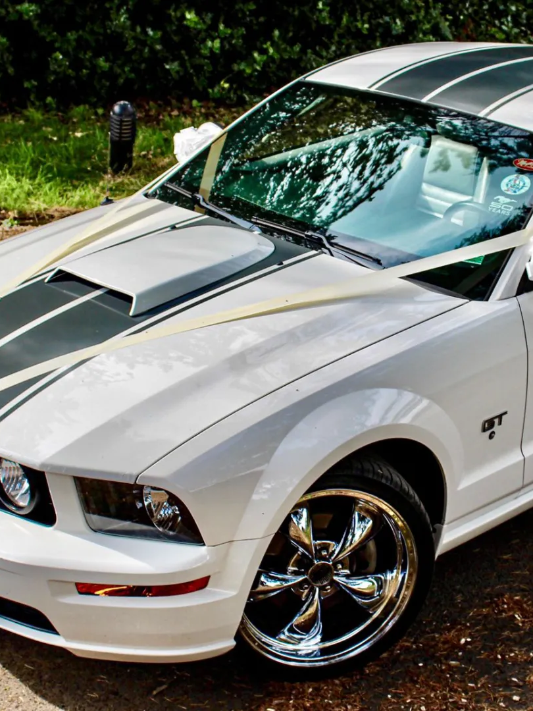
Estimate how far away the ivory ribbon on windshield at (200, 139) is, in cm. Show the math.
Endpoints: (177, 161), (222, 128)
Physical span ≈ 22.7 cm
Span in the image = √((222 - 177)² + (161 - 128)²) = 56 px
Focal length ≈ 1200 px
Depth = focal length · physical span / span in the image = 1200 · 22.7 / 56 = 486.4 cm
